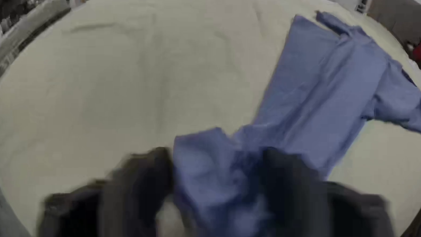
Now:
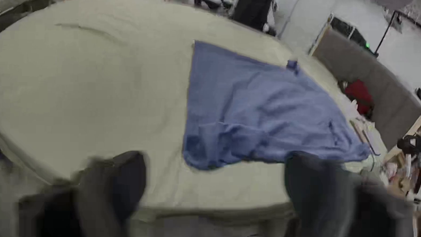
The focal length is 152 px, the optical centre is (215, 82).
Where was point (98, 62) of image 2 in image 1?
[105, 62]
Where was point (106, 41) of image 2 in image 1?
[121, 29]
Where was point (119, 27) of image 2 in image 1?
[139, 8]
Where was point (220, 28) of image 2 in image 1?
out of view
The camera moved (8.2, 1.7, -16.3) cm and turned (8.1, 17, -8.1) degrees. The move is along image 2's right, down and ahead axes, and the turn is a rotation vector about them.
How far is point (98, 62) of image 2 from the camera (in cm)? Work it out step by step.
Same point in image 1: (105, 62)
Lens distortion: too large to triangulate
Estimated depth ≈ 29.7 cm
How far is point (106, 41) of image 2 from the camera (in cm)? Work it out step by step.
Same point in image 1: (121, 29)
Lens distortion: too large to triangulate
Estimated depth ≈ 36.9 cm
